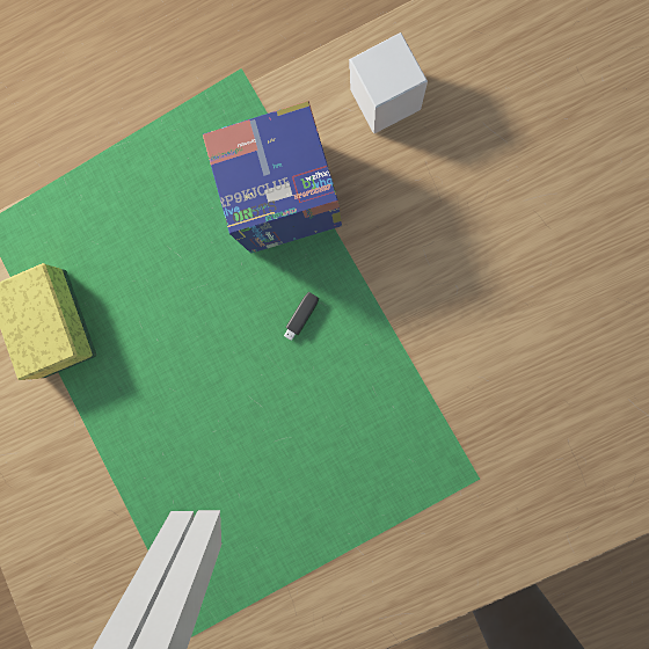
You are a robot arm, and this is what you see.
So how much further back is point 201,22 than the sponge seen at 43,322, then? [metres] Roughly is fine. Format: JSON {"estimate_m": 0.72}
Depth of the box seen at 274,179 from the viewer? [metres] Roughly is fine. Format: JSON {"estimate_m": 0.35}
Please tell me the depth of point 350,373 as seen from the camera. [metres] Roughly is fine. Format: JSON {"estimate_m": 0.41}
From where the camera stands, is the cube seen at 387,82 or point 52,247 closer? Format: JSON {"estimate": "cube seen at 387,82"}
